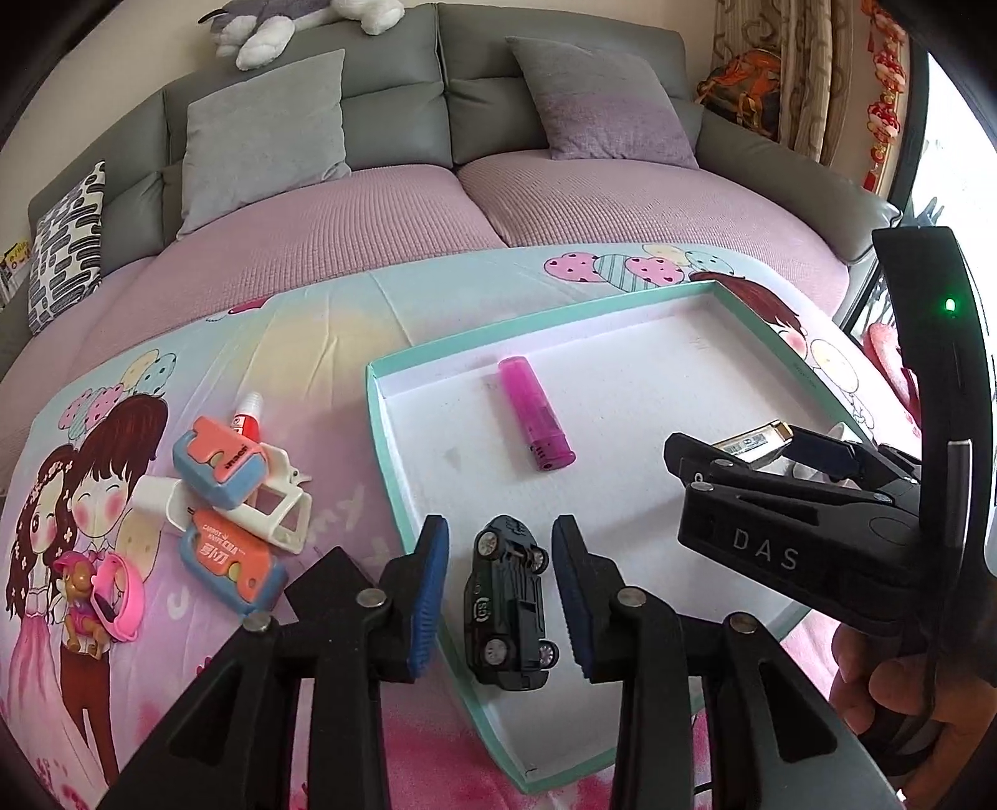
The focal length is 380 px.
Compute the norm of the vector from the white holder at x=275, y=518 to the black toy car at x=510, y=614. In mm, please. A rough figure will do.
120
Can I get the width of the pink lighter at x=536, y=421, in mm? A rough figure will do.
21
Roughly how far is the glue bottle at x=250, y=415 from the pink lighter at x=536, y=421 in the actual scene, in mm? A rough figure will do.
185
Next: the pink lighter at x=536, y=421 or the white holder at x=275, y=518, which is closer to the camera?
white holder
